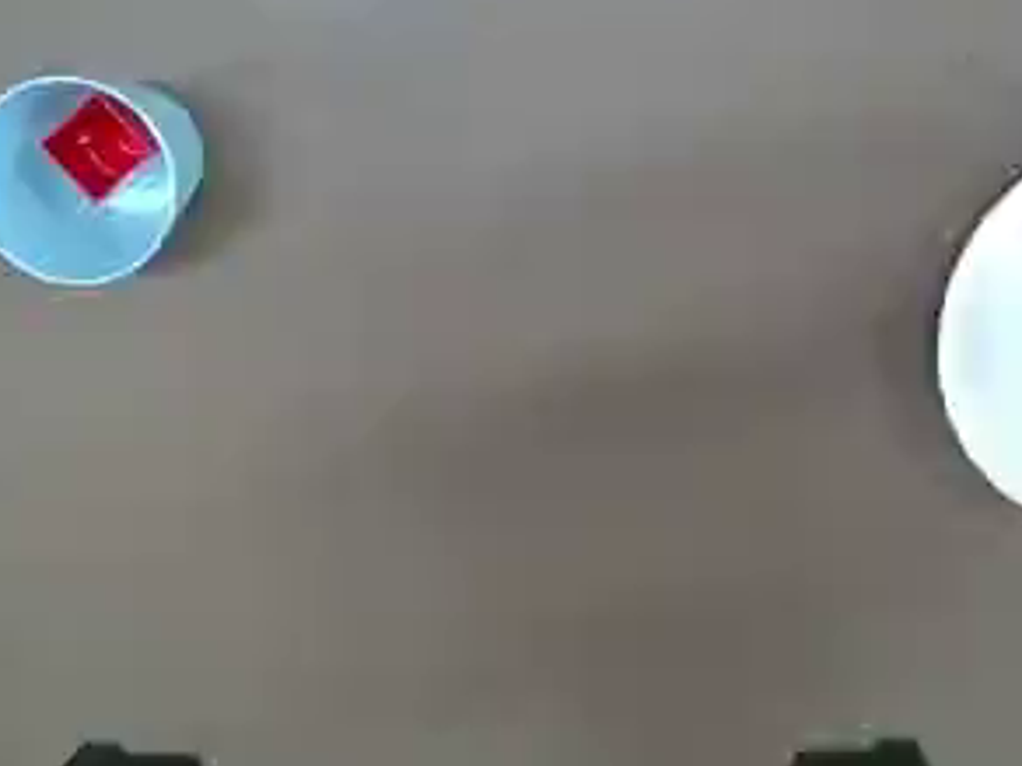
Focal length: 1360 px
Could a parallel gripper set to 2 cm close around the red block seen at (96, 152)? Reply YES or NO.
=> NO
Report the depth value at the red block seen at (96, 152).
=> 51.6 cm from the camera.
